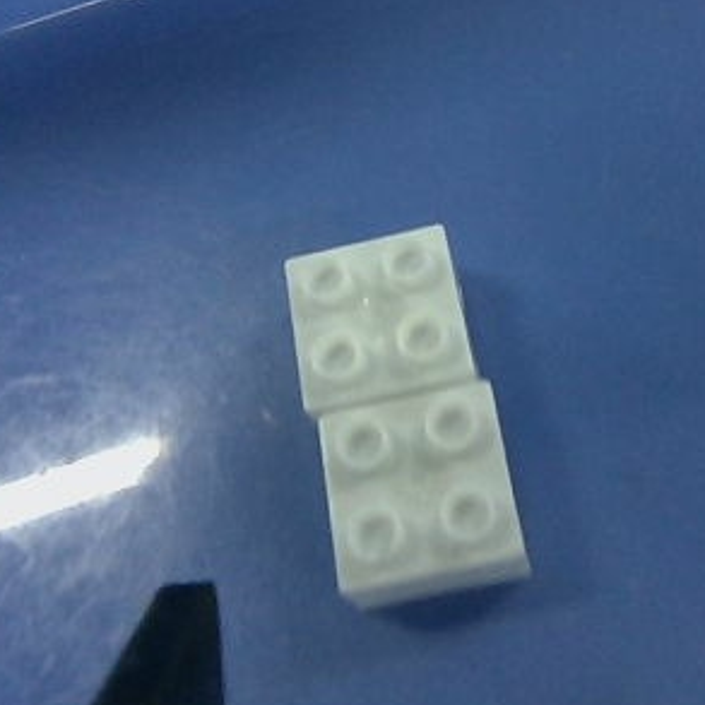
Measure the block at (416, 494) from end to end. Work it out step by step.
True size ≈ 3.4 cm
Edges: (396, 398), (438, 593)
Size in the image = √((438 − 396)² + (593 − 398)²) = 199 px
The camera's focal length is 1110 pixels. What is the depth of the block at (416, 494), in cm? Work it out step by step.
Distance from the camera = focal length × true size ÷ size in the image = 1110 × 3.4 ÷ 199 = 19.0 cm
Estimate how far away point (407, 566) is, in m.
0.187
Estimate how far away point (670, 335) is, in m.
0.221
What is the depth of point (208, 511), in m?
0.214
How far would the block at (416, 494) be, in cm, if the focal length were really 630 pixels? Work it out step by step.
Distance from the camera = focal length × true size ÷ size in the image = 630 × 3.4 ÷ 199 = 10.8 cm
